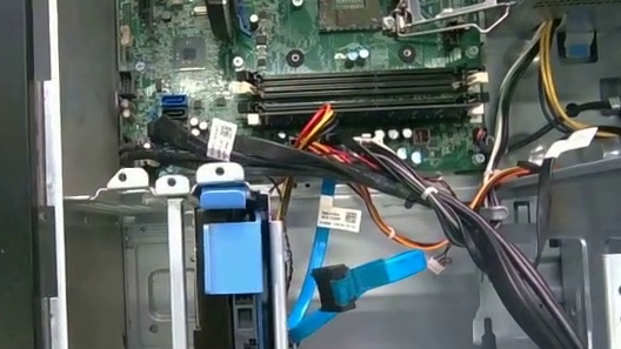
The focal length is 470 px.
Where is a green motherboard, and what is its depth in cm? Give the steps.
Pixel: (311, 0)
Endpoints: (119, 52), (481, 52)
Size in the image = 481 - 119 = 362 px
True size ~ 24.2 cm
Distance = focal length * true size / size in the image = 470 * 24.2 / 362 = 31.4 cm
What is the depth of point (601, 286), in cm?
16.6
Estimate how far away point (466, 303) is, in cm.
32.2
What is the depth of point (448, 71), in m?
0.302
